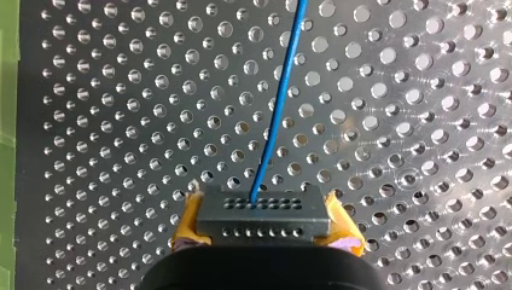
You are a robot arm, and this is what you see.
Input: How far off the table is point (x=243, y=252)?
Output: ~6 inches.
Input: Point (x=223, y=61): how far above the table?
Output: ~0 inches.
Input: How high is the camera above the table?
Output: ~9 inches.
